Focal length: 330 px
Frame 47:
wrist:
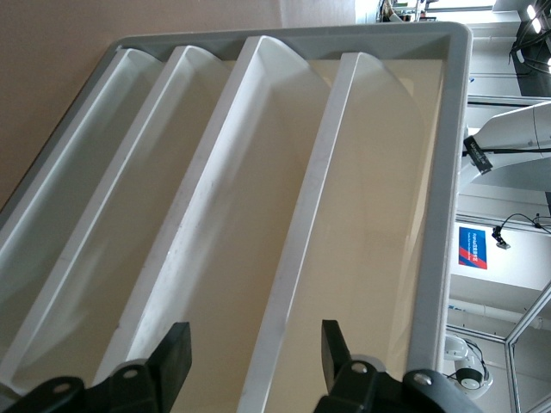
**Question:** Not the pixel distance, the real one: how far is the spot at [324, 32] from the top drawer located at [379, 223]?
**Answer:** approx. 13.3 centimeters

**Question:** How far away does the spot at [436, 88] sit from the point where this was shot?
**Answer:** approx. 20.3 centimeters

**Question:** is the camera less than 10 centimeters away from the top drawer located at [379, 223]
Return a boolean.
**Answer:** false

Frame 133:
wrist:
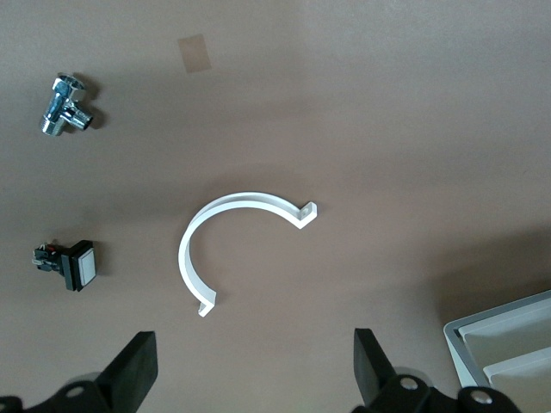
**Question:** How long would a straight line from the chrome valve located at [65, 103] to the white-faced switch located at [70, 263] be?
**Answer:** approx. 17.0 centimeters

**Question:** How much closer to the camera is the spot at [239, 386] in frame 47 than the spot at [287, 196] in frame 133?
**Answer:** 18.1 centimeters

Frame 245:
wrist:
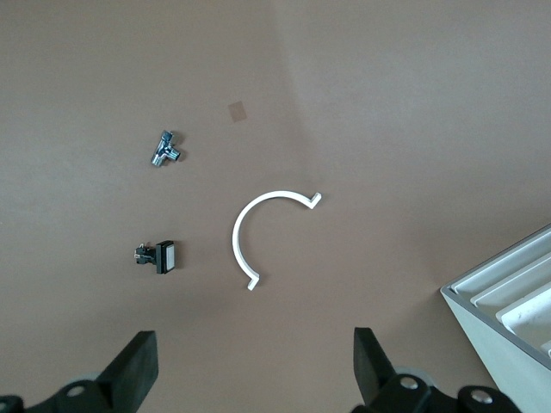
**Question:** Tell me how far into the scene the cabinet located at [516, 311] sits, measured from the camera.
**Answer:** approx. 43.5 centimeters

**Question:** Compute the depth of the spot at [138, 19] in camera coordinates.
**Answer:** approx. 52.4 centimeters

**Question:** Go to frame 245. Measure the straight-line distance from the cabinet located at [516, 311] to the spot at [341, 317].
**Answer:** approx. 26.1 centimeters

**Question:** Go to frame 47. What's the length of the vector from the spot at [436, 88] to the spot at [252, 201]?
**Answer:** approx. 13.6 centimeters

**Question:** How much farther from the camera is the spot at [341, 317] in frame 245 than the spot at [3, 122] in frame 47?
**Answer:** 35.9 centimeters

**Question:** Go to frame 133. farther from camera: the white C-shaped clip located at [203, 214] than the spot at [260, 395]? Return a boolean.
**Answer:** false

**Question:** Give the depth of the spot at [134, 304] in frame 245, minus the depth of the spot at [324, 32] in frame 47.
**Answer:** 35.6 centimeters

